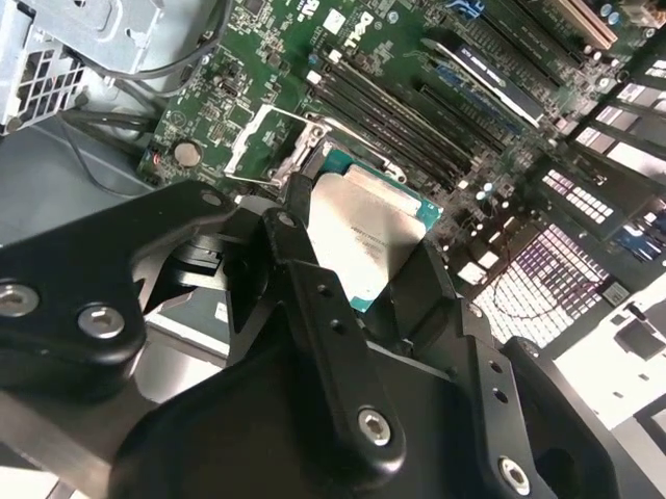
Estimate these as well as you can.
Find the depth of point (x=174, y=163). (Unit: cm) Roughly is fine. Answer in JSON.
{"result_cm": 34}

Between point (x=173, y=232) and point (x=342, y=25), how much farther out is the latter, in cm? Roughly is fine. Answer in JSON.
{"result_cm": 21}

Depth to point (x=263, y=177), please. (Unit: cm) Roughly is fine. Answer in JSON.
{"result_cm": 35}

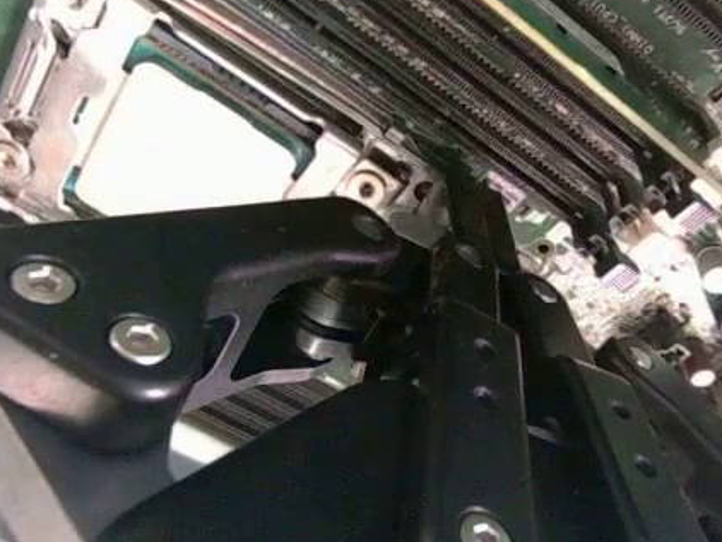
Find the depth of point (x=146, y=33). (Unit: cm) Roughly is fine. Answer in JSON.
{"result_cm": 14}

Between point (x=563, y=515) and point (x=228, y=159), how much farther out is the latter, in cm? Roughly is fine. Answer in JSON.
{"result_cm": 7}

Depth to point (x=693, y=392), please. (Unit: cm) Roughly is fine. Answer in JSON.
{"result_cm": 11}

